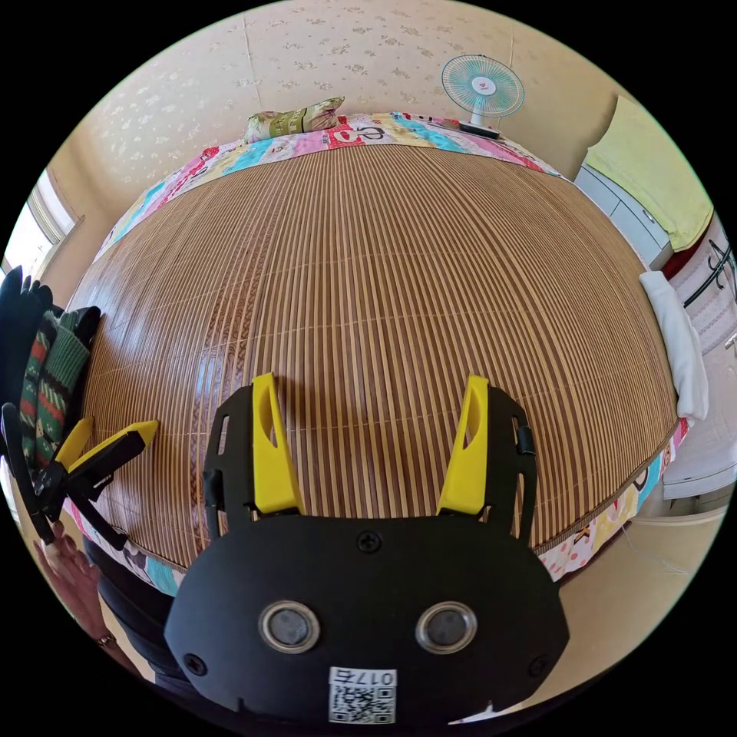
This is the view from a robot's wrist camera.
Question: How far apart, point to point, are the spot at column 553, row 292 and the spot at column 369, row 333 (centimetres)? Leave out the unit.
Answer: 24.2

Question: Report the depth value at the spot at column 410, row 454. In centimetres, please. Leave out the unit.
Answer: 14.5

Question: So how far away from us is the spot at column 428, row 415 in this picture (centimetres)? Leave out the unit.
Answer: 15.4

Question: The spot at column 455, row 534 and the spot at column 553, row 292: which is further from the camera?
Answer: spot at column 553, row 292

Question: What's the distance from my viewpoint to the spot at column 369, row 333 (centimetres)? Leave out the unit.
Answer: 18.1

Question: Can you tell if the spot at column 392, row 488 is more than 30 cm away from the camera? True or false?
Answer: False

